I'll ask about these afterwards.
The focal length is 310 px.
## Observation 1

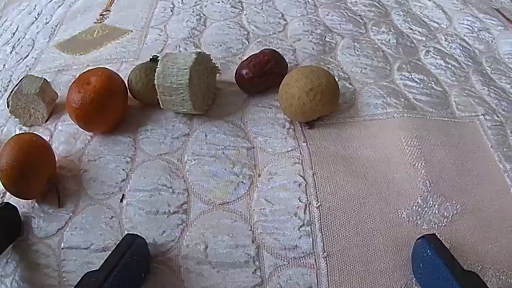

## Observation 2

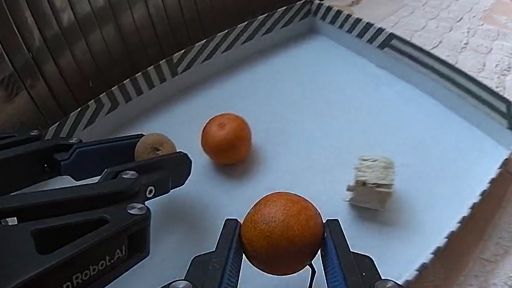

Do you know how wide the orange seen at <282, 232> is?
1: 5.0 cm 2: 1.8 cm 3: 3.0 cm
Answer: 3
